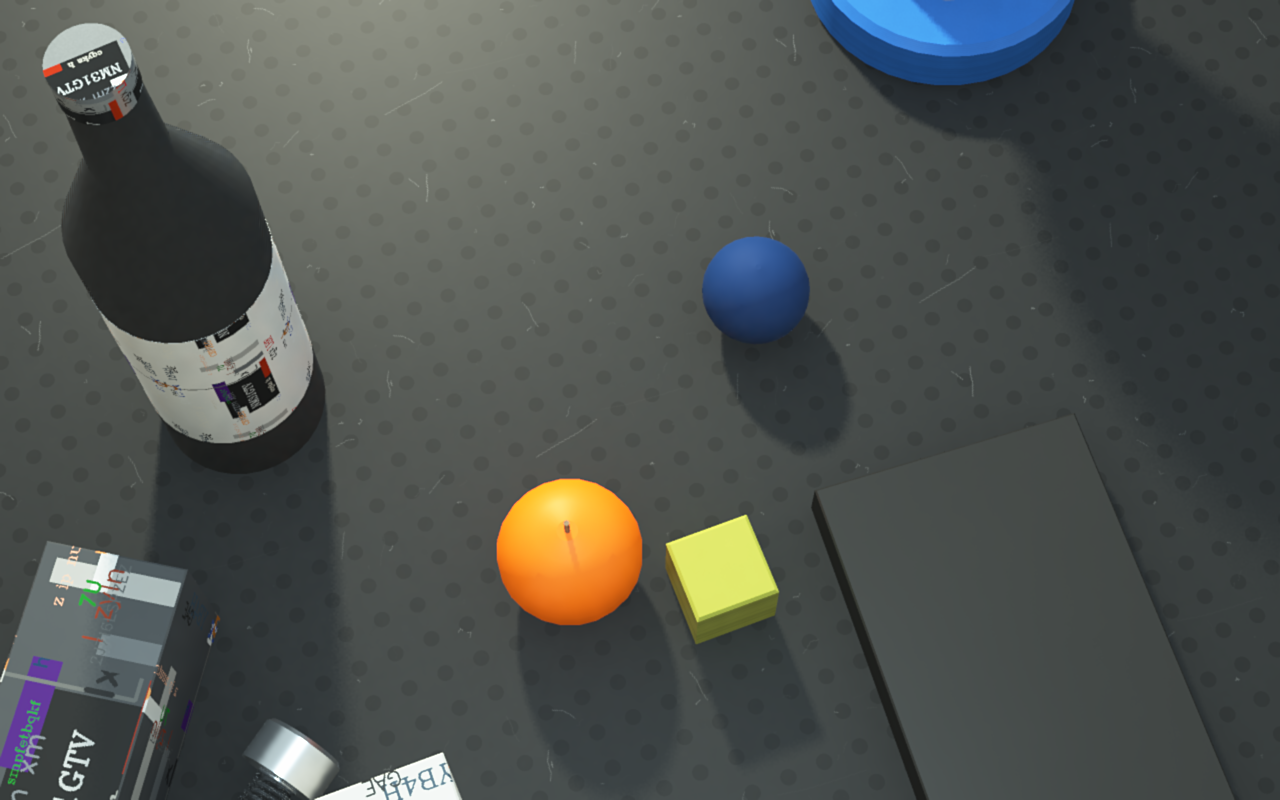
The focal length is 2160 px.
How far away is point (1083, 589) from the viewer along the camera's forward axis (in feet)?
3.102

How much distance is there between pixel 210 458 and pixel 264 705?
11.5cm

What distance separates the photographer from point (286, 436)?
978 millimetres

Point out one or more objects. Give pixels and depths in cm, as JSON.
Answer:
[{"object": "ball", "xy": [756, 290], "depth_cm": 97.6}]

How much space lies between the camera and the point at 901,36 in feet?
3.414

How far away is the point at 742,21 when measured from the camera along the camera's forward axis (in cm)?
108.5

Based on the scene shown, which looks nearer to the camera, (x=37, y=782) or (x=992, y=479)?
(x=37, y=782)

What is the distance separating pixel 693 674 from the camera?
0.958 meters

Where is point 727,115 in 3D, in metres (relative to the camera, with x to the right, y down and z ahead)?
(0.043, -0.140, 1.065)

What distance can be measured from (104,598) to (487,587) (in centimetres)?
17.2

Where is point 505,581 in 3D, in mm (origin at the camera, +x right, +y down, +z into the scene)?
(-58, 79, 938)

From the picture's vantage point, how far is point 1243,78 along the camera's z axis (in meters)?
1.070

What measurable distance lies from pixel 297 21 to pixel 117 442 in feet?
0.778

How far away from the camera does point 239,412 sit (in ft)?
3.053

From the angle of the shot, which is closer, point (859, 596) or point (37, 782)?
point (37, 782)

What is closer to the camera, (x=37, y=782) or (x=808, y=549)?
(x=37, y=782)

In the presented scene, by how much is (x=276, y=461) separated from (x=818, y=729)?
0.275 m

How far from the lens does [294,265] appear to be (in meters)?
1.035
